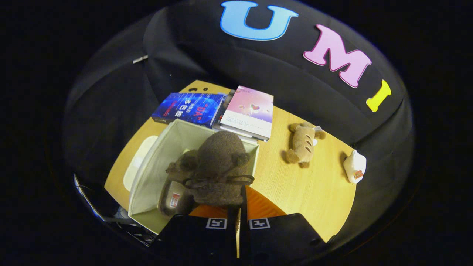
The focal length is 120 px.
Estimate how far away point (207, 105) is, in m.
0.42
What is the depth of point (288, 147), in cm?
45.6
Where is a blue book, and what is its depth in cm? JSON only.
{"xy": [188, 108], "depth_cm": 41.7}
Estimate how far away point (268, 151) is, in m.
0.43
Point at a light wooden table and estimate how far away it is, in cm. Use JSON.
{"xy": [307, 192], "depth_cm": 34.9}
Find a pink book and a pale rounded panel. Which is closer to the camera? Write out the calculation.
Pink book: pixel (249, 110), depth ≈ 39.6 cm
Pale rounded panel: pixel (138, 158), depth ≈ 34.5 cm
Depths: 34.5 < 39.6
Answer: pale rounded panel
